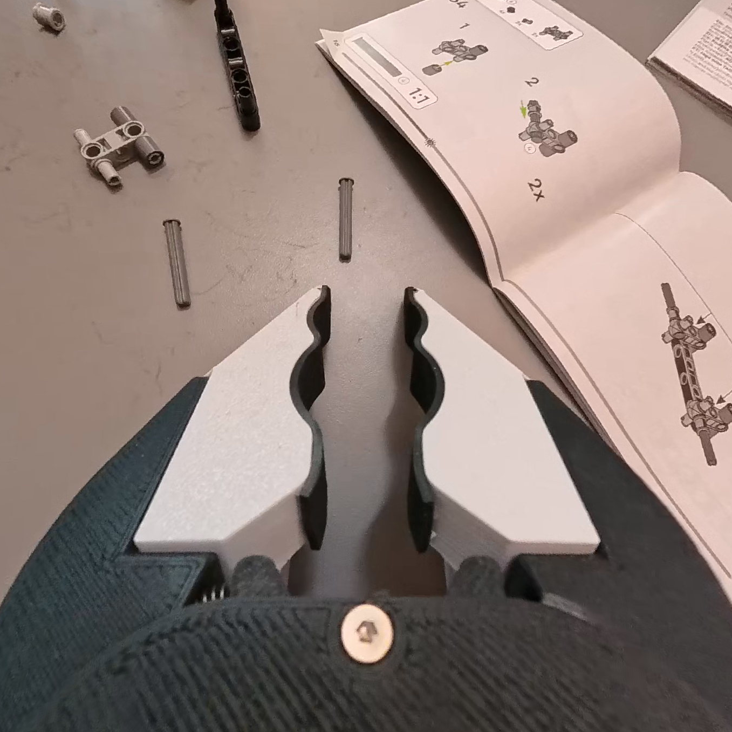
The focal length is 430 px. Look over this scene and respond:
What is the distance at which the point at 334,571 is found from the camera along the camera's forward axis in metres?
0.138

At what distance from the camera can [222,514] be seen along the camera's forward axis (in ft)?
0.224

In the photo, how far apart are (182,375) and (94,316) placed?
3.6cm

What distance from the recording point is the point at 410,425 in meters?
0.148

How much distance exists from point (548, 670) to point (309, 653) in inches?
1.02

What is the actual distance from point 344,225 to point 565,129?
9.3 centimetres

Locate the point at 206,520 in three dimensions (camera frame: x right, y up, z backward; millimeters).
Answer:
(-24, -23, -68)

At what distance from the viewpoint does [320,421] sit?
5.75 inches

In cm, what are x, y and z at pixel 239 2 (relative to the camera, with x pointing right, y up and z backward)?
(-5.5, 15.8, -17.6)

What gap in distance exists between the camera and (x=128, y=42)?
167 mm

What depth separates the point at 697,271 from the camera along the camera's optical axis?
0.163 metres

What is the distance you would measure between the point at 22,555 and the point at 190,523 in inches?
3.97

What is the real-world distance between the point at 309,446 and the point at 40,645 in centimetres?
4.2

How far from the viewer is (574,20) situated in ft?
0.580

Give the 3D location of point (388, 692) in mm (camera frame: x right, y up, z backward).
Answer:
(2, -34, -48)

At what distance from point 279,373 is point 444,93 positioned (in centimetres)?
13.7

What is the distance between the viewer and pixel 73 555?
63mm

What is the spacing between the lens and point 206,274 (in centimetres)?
15.2
